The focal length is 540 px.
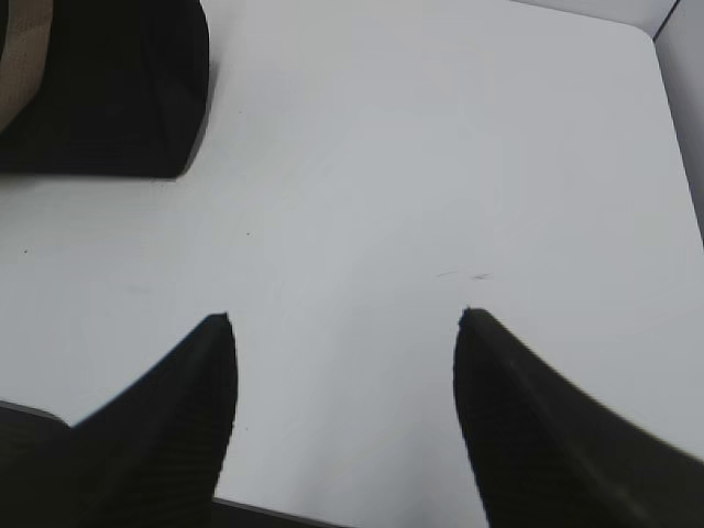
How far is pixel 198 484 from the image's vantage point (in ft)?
0.305

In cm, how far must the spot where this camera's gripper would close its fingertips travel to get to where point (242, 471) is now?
20.7

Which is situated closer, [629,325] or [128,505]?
[128,505]

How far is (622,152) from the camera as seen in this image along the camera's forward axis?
0.441 metres

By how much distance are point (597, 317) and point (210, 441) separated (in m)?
0.317

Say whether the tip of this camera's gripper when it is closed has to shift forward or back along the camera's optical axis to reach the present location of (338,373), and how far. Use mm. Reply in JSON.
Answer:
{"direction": "forward", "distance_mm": 205}

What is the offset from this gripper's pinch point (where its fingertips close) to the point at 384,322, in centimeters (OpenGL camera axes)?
(2.0, -2.5, -22.5)

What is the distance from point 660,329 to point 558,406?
32.3cm

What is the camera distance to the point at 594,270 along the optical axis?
1.238 ft

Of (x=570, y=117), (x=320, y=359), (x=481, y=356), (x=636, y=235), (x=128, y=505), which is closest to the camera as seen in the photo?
(x=128, y=505)

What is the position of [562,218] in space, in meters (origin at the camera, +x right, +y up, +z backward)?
(0.154, 0.019, -0.401)

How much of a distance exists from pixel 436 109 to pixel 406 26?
11.3 cm

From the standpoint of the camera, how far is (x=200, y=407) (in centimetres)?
9.3

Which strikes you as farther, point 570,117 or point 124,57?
point 570,117

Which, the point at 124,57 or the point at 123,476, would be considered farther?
the point at 124,57

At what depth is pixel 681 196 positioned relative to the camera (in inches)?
16.52

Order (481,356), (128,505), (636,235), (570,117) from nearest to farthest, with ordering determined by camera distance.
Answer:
(128,505)
(481,356)
(636,235)
(570,117)

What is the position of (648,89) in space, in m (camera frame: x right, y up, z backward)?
(0.262, 0.138, -0.486)

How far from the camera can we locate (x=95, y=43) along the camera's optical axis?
1.113ft

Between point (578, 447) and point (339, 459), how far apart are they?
249 millimetres

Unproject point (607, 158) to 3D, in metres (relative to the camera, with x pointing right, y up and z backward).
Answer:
(0.203, 0.068, -0.436)

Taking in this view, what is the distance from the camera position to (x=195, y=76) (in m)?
0.416

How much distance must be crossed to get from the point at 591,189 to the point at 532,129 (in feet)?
0.235

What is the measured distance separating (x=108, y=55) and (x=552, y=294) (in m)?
0.327

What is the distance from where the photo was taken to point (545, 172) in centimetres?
42.5

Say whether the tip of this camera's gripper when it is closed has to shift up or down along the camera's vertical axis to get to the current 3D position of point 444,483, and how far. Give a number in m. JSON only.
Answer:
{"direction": "down", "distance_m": 0.105}

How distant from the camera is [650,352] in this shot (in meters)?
0.346
